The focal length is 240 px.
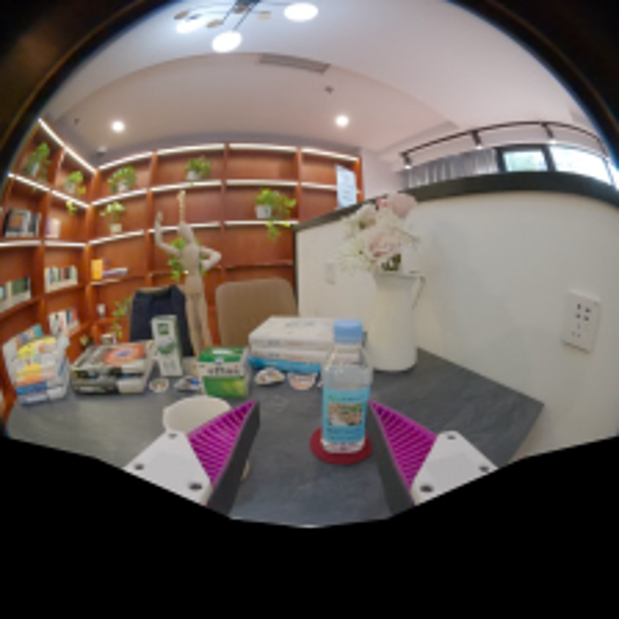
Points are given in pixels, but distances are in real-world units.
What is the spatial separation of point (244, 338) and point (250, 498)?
90.7cm

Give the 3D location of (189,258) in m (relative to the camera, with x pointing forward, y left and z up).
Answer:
(0.422, 0.237, 0.097)

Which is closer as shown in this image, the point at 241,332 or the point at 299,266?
the point at 241,332

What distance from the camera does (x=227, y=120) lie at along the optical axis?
1.676 meters

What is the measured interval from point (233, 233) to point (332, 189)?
3.983ft

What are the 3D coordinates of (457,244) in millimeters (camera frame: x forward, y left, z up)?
(453, -326, 142)

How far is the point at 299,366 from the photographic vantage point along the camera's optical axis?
485mm

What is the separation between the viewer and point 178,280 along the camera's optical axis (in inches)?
85.59

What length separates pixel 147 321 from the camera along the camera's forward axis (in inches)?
36.47

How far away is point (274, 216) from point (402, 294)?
6.781 ft

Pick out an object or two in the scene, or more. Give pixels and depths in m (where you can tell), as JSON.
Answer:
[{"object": "white cup", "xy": [197, 418]}, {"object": "green carton", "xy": [222, 374], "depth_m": 0.382}, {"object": "red coaster", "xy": [341, 460], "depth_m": 0.248}, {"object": "grey table", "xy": [305, 484], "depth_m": 0.216}, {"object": "clear plastic water bottle", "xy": [346, 393]}]

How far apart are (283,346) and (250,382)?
0.330 ft

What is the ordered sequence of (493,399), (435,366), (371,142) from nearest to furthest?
(493,399)
(435,366)
(371,142)

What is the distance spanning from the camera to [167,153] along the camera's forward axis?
1748 mm

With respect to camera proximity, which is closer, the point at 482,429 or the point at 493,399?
the point at 482,429

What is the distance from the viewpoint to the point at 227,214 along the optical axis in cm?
224.2

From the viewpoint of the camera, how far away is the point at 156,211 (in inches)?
77.45

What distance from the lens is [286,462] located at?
25.3 cm
